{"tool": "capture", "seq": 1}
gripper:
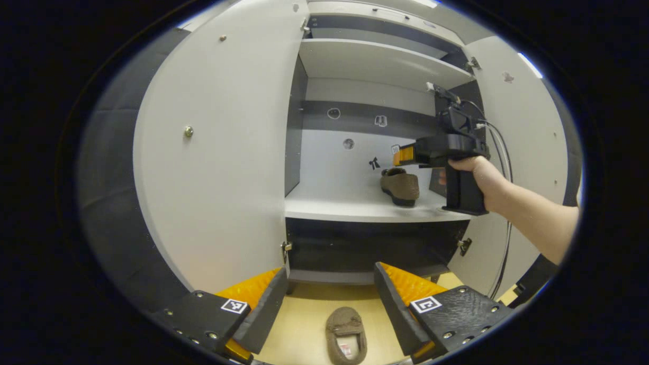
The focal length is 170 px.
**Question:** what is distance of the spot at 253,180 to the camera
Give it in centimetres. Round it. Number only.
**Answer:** 19

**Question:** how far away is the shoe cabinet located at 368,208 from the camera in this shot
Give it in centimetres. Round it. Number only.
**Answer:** 36

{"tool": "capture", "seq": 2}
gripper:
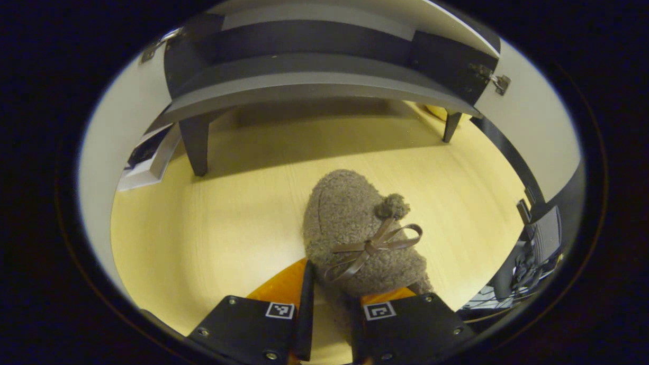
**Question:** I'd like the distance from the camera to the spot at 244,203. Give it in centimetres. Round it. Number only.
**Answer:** 18

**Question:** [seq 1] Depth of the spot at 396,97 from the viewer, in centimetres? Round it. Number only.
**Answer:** 49

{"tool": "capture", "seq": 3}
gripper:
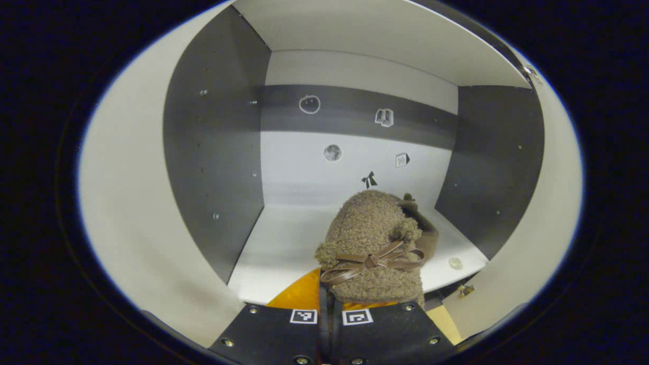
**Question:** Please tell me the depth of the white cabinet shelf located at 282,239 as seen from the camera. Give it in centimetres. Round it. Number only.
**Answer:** 32

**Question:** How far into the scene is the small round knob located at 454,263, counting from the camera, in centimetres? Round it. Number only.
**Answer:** 29

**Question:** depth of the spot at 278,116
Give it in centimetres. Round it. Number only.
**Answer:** 34

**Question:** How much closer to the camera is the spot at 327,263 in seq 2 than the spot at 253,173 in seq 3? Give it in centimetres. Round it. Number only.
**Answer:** 23

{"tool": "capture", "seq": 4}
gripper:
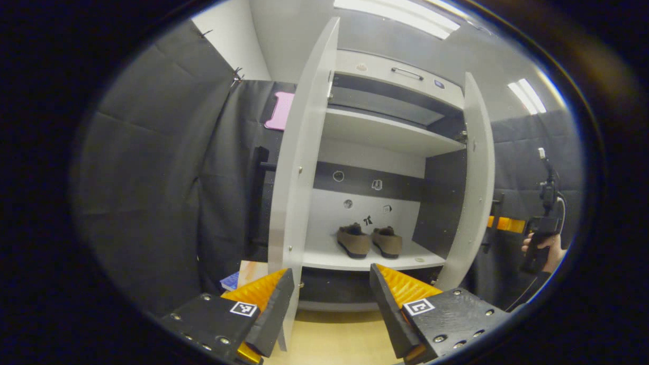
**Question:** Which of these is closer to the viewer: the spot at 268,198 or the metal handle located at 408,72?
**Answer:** metal handle located at 408,72

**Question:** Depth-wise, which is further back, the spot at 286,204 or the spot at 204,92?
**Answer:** spot at 204,92

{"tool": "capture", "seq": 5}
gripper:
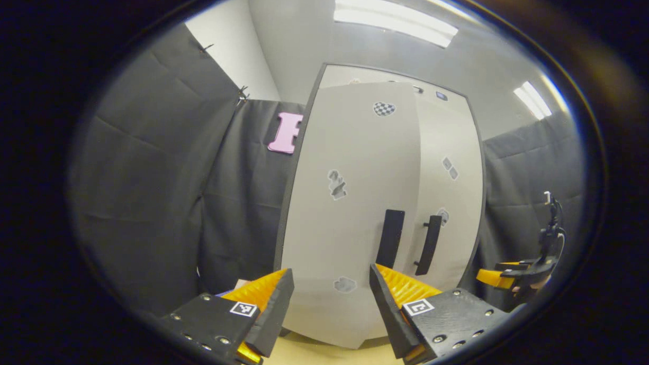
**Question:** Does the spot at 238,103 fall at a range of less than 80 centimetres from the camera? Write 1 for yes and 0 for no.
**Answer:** 0

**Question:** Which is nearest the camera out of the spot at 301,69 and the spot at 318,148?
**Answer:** spot at 318,148

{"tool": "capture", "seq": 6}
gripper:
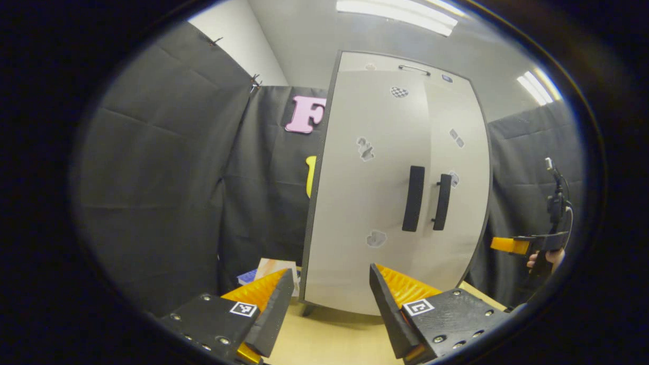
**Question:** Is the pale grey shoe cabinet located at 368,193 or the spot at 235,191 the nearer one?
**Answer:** pale grey shoe cabinet located at 368,193

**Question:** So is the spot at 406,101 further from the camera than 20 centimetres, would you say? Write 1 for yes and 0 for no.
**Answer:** 1

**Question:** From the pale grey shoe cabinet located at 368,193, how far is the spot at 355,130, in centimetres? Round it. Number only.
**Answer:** 19

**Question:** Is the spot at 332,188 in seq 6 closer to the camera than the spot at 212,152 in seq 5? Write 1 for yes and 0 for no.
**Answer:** 1

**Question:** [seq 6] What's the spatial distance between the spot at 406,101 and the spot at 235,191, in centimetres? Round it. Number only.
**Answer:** 110

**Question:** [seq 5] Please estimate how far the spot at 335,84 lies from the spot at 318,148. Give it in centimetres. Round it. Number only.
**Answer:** 26

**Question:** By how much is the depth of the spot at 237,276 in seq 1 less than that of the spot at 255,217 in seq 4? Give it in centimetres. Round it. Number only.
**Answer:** 85

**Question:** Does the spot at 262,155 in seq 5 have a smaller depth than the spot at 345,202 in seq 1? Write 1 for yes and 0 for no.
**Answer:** 0

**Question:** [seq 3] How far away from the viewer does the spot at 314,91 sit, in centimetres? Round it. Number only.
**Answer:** 31

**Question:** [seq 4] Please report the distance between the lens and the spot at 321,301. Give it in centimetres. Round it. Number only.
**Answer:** 48

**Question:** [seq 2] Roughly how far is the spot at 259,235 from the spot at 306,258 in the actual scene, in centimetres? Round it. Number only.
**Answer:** 6

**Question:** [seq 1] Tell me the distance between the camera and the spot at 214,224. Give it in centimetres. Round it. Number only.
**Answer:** 11

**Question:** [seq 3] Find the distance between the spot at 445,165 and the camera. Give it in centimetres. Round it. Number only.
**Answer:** 40

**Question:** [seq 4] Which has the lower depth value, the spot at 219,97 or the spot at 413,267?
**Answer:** spot at 413,267

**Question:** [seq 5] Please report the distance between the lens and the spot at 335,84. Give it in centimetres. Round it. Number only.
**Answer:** 44

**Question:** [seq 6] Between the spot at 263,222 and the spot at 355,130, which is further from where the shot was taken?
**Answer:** spot at 263,222

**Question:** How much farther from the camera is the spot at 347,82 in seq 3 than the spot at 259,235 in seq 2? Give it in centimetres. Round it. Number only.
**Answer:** 14

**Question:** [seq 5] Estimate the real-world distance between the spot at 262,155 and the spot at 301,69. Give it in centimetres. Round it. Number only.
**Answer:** 195

